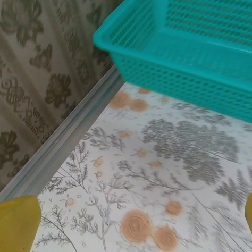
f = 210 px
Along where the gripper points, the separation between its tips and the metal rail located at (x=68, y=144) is 22.8cm.
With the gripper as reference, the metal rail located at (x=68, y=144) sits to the left.
